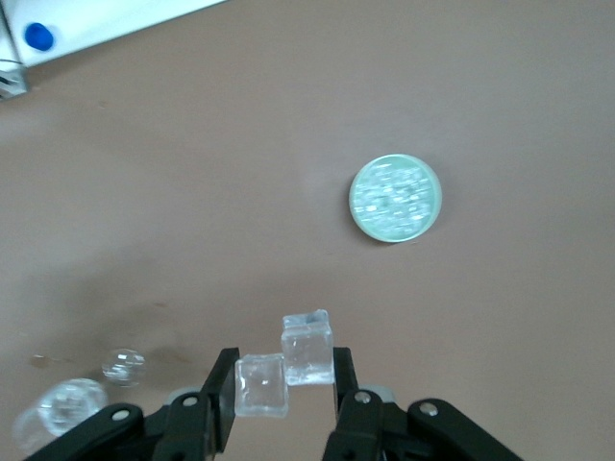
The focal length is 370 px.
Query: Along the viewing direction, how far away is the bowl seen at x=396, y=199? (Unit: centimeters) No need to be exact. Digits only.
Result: 60
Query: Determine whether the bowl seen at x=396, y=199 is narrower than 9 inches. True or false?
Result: True.
